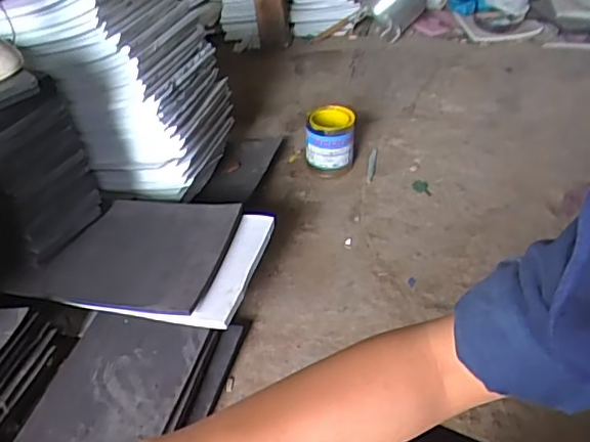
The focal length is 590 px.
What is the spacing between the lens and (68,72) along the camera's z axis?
109.1 centimetres

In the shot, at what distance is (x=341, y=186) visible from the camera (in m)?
1.373

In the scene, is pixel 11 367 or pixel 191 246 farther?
pixel 191 246

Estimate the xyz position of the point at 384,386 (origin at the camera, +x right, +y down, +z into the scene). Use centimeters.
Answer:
(5.4, 10.0, 35.7)

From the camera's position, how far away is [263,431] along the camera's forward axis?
340 millimetres

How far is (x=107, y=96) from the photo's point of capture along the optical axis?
3.664 ft

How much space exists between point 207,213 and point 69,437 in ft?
1.403

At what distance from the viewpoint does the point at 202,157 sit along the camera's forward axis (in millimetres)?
1279

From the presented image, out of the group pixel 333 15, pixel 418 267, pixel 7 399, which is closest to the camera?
pixel 7 399

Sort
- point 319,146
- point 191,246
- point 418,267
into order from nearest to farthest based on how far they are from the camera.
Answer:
point 191,246
point 418,267
point 319,146

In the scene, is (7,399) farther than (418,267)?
No

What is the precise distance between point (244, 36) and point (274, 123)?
918mm

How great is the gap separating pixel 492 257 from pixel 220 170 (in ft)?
2.015

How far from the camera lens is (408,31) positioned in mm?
2253

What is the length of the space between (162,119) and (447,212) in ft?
2.007

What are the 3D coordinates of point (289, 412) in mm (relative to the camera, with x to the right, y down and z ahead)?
(-3, 113, 348)

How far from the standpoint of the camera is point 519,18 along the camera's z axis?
206.8 centimetres

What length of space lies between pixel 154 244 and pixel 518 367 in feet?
2.618

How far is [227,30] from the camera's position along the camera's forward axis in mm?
2435

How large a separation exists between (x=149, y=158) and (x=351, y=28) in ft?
4.630

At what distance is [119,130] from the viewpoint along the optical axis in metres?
1.170

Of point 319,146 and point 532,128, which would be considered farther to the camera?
point 532,128

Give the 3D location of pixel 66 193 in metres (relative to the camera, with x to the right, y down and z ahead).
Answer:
(-0.395, -0.047, 1.019)
